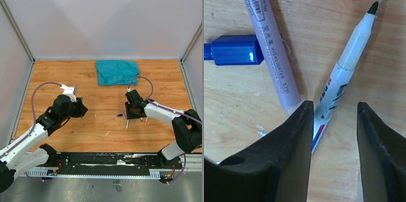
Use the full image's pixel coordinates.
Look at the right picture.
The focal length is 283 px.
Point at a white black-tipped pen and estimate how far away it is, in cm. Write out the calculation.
Location: (352, 50)
Edges: (332, 71), (350, 80)
Size in pixels = √((350 - 332)² + (80 - 71)²) = 20 px
Actual size ≈ 1.0 cm
Distance from the camera = focal length · actual size / size in pixels = 283 · 1.0 / 20 = 14.2 cm
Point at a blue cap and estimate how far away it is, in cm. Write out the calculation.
Location: (231, 51)
Edges: (228, 35), (229, 65)
Size in pixels = √((229 - 228)² + (65 - 35)²) = 30 px
Actual size ≈ 1.5 cm
Distance from the camera = focal length · actual size / size in pixels = 283 · 1.5 / 30 = 14.2 cm
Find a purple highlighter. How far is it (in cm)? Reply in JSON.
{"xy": [258, 14], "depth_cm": 12.9}
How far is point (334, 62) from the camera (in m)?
0.147
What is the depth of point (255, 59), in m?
0.138
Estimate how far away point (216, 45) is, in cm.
13.7
